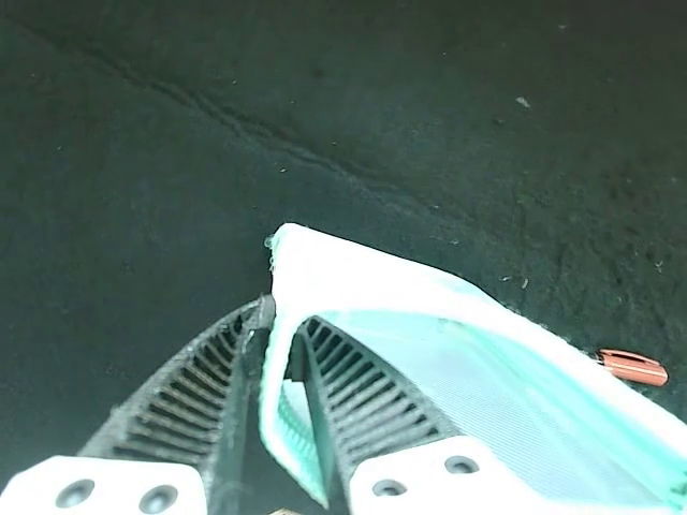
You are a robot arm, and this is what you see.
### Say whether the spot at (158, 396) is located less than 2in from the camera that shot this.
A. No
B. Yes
A

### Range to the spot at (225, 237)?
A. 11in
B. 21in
A

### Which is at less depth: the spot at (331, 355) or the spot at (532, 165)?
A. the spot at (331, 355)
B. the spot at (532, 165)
A

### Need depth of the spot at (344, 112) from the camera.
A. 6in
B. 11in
B

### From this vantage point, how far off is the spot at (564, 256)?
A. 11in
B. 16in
A

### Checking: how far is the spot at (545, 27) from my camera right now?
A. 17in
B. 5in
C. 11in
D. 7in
C

